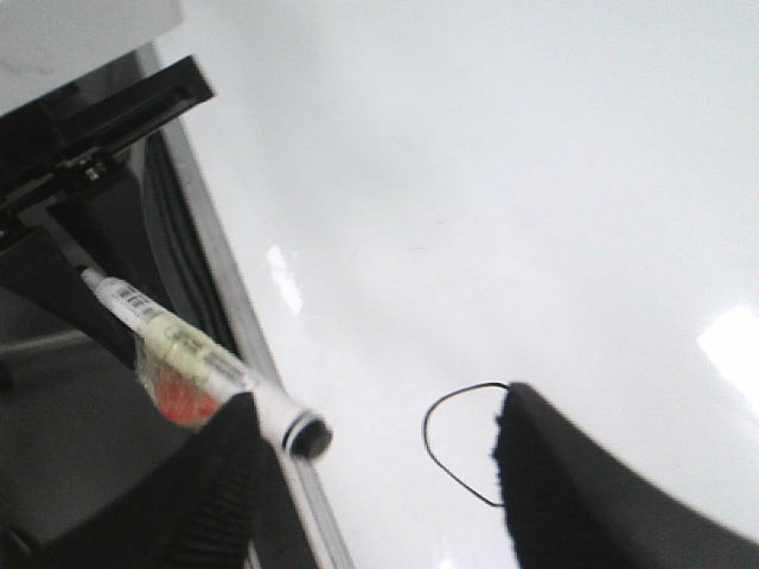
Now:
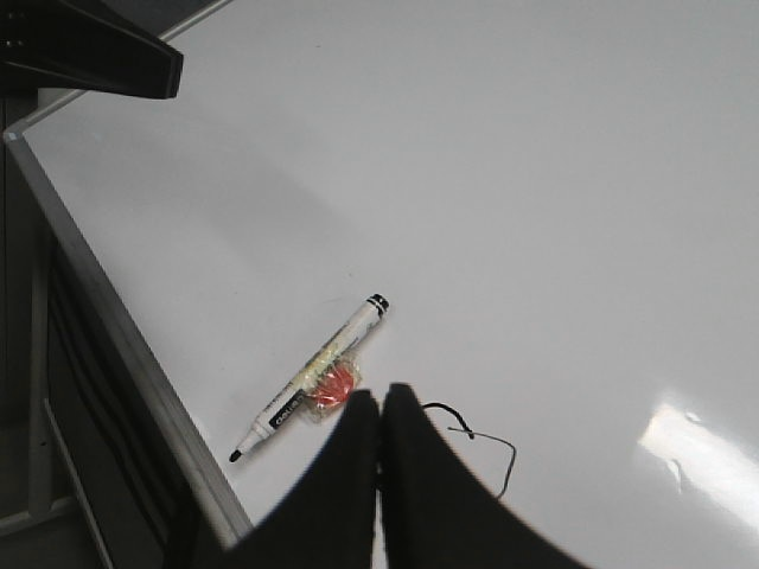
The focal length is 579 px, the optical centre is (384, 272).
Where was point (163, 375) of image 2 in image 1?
[246, 293]
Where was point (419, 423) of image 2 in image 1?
on the gripper
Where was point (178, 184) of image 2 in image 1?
[273, 78]
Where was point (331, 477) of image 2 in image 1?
on the gripper
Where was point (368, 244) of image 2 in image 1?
[463, 191]
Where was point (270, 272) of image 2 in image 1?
[358, 203]
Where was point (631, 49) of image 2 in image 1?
out of view
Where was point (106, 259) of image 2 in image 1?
[198, 154]
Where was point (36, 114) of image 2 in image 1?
out of view
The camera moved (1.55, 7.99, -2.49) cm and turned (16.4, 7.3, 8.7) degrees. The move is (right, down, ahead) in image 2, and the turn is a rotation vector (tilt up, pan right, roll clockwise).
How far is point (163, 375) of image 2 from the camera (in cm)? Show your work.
Match in image 1: (246, 293)
Lens distortion: small
With the camera's turn undone = (246, 293) rotated by (-16.4, -7.3, -8.7) degrees = (173, 499)
Parallax in y = 499 − 375 = 124 px
Pixels from centre = 499 − 272 = 227 px
Depth = (focal length × move down − pixels from centre × move ahead) / parallax = (579 × 7.99 − 227 × (-2.49)) / 124 = (4626.21 − (-565.23)) / 124 = 5191.44 / 124 = 41.9 cm
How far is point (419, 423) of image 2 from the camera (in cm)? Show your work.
Match in image 1: it moves with the camera, so can't triangulate
Depth by eye ≈ 9.6 cm
